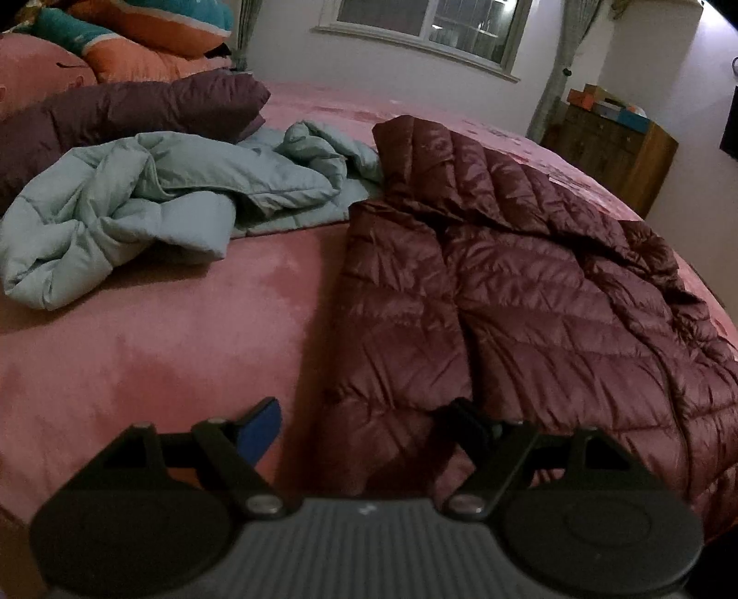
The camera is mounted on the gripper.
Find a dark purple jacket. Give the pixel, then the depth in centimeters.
[120, 111], 21.0 cm

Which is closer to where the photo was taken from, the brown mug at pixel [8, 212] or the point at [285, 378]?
I can't answer that: there isn't a brown mug in the photo.

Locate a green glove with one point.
I can't tell, because I don't see any green glove.

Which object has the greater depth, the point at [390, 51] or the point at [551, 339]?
the point at [390, 51]

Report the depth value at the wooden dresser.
142.6 cm

